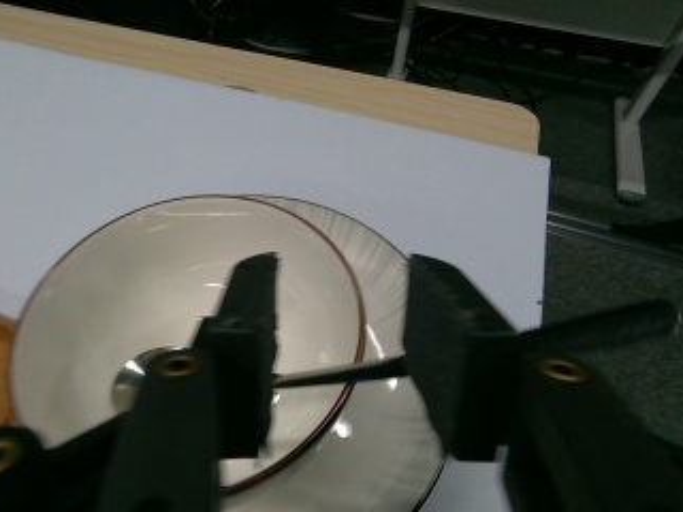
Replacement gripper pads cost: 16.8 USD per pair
### What's the depth to the spot at pixel column 641, row 474? Reply in plain English.
53 mm, roughly.

### Camera distance of the white bowl at pixel column 167, row 310? Reply in plain English.
I'd say 195 mm.

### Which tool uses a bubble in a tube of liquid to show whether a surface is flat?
A spirit level

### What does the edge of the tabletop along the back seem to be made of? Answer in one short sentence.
It seems to be made of light-coloured wood or a wood-look laminate.

### How far away does the spot at pixel column 205, row 212 sit from the point where this was shot? Reply in plain English.
187 mm, roughly.

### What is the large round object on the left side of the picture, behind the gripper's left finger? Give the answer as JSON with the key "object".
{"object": "bowl"}

### Does the spot at pixel column 314, row 86 lie farther from the camera than the spot at pixel column 150, row 165? Return a boolean.
True

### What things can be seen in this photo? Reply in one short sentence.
A bowl, a plate, a spoon or ladle with a dark handle, a table with a white sheet on it, metal furniture legs and a black gripper are in view.

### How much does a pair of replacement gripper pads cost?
16.8 USD

